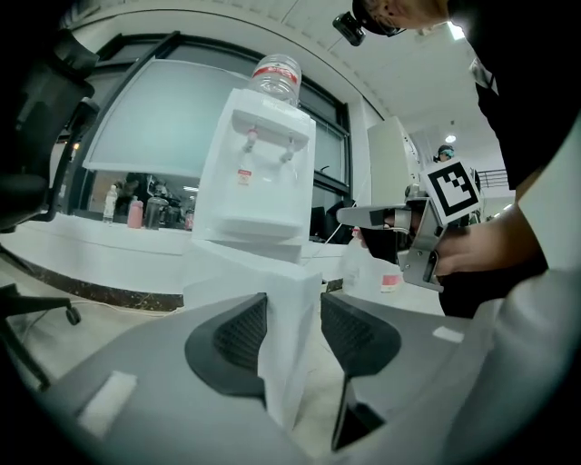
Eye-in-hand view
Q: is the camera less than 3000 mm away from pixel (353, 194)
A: yep
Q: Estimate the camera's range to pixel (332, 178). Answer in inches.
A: 55.2 in.
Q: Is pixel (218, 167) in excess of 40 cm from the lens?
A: nope
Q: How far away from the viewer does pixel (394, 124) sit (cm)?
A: That's 106.8 cm.
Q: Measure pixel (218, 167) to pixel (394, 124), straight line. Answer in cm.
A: Straight line: 180.8 cm.
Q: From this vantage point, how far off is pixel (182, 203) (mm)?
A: Somewhere near 842 mm.
